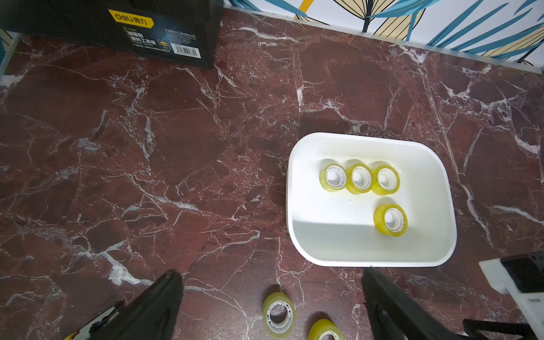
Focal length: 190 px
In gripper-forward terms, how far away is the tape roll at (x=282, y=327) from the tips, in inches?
3.0 inches
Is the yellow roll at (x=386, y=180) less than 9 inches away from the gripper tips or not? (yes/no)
no
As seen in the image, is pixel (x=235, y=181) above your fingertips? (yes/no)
yes
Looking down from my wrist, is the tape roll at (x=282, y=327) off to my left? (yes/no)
no
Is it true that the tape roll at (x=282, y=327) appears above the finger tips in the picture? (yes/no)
no
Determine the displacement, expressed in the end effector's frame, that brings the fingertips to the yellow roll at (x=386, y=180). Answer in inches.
7.7 inches right, 3.0 inches down and 8.7 inches forward
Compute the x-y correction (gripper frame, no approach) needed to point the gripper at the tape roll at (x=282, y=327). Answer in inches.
0.6 inches right and 8.1 inches down
